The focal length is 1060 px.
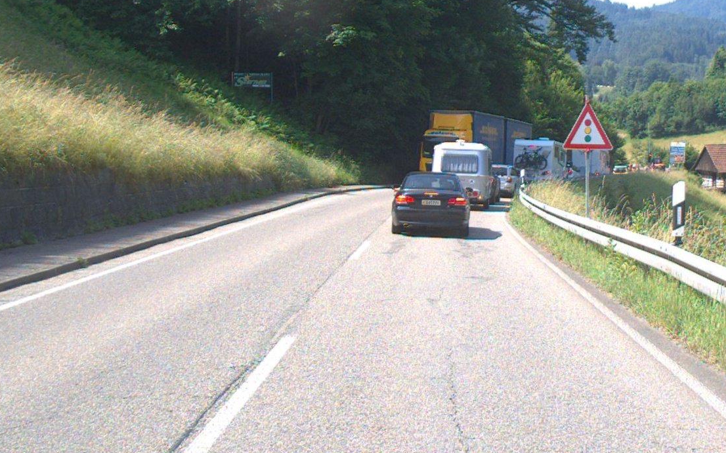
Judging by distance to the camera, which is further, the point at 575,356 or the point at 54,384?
the point at 575,356

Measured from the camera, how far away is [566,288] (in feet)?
44.6

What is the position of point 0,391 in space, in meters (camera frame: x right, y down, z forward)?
(-2.43, 1.05, 7.49)

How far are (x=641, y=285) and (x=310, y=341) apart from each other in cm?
430

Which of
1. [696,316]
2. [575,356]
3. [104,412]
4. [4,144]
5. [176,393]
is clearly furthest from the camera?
[4,144]

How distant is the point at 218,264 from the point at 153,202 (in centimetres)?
977

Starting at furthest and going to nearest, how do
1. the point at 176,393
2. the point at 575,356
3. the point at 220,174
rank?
1. the point at 220,174
2. the point at 575,356
3. the point at 176,393

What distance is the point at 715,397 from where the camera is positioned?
23.1 ft

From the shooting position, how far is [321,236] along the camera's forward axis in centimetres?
2246

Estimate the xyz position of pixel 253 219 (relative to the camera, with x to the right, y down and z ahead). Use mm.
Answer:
(-2845, -170, 28205)

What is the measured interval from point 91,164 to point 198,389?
14949mm

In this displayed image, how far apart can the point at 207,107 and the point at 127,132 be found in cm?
2806

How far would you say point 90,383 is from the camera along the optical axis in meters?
7.75

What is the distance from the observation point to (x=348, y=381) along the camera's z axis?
762cm

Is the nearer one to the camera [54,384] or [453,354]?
[54,384]

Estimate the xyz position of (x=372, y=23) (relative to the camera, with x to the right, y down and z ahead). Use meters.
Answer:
(0.49, -10.24, 56.00)

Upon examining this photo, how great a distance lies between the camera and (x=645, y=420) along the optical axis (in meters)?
6.50

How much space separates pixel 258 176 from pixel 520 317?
93.2ft

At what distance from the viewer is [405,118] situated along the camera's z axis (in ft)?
193

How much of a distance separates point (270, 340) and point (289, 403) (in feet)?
8.07

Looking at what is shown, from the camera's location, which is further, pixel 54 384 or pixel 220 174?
pixel 220 174

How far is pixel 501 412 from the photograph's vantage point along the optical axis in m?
6.75

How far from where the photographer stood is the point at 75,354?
8.76m
